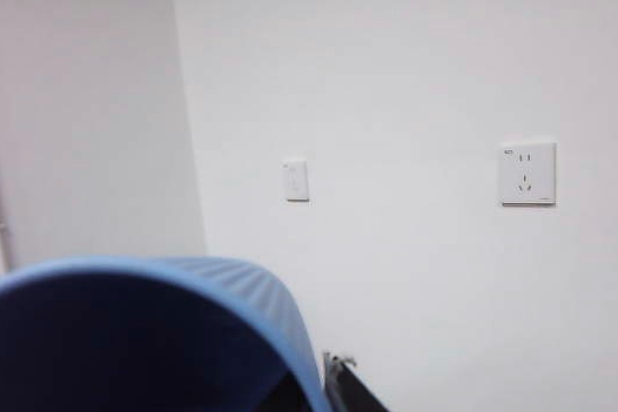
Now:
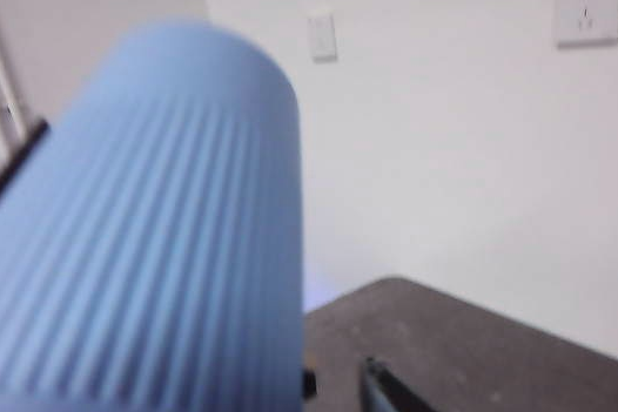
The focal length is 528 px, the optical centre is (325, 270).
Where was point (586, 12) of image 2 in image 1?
[525, 179]
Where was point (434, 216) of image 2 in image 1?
[398, 346]
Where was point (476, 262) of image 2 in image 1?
[439, 392]
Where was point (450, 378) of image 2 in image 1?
out of view
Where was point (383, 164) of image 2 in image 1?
[350, 296]
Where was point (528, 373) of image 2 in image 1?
out of view
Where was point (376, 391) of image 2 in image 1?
on the gripper
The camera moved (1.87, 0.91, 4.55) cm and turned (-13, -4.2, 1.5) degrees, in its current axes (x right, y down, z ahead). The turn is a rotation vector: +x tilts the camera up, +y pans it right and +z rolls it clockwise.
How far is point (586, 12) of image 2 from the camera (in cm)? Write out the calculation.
Match in image 1: (525, 179)
Lens distortion: small
Without the rotation = (525, 179) rotated by (13, 4.2, -1.5) degrees = (583, 36)
Shift in y = 36 - 12 = 24 px
Pixels from centre = 36 - 270 = -234 px
Depth = (focal length * move down - pixels from centre * move ahead) / shift = (528 * 0.91 - (-234) * 4.55) / 24 = (480.48 - (-1064.7)) / 24 = 1545.18 / 24 = 64.4 cm
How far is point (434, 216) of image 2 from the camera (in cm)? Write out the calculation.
Match in image 1: (398, 346)
Lens distortion: small
Without the rotation = (398, 346) rotated by (13, 4.2, -1.5) degrees = (438, 223)
Shift in y = 223 - 216 = 7 px, too small to triangulate
Depth ~ 99.7 cm
